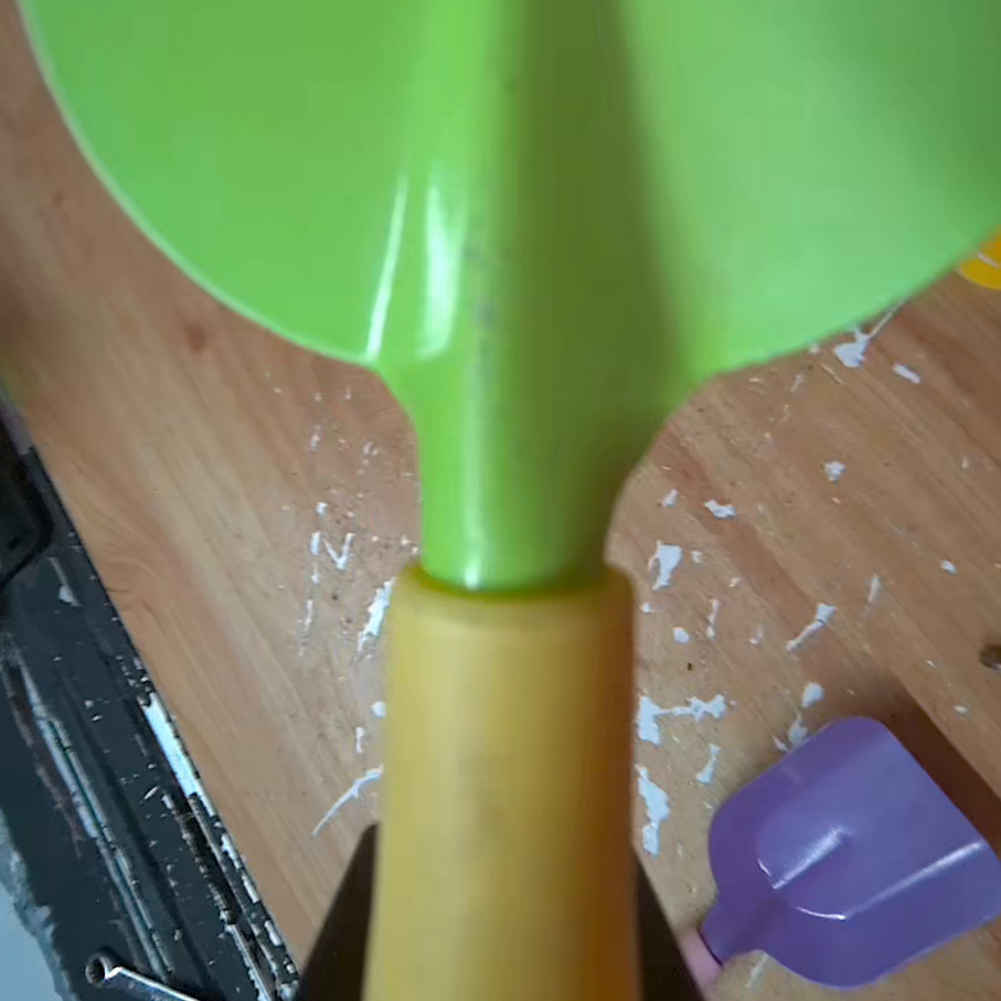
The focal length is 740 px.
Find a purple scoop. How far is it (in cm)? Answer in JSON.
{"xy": [854, 869], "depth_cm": 26.7}
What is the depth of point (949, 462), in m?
0.277
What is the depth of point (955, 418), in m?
0.277
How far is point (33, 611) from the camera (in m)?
0.413
